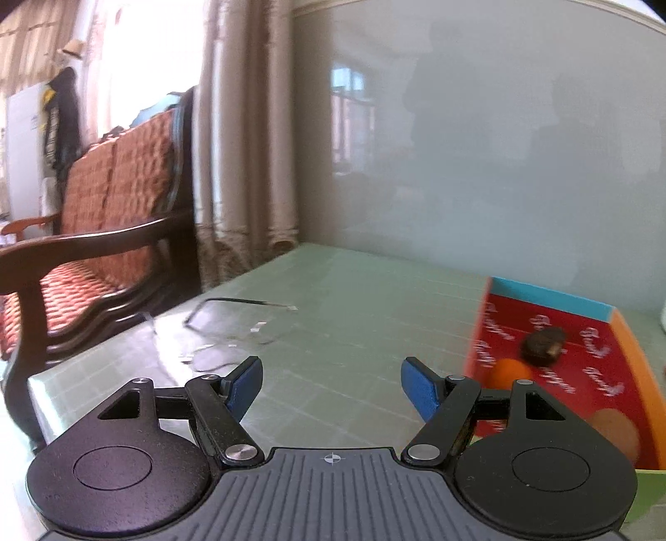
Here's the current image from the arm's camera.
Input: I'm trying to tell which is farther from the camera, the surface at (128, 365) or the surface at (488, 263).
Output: surface at (488, 263)
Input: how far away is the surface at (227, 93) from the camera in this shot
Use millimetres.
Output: 477
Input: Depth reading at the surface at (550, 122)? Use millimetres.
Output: 348
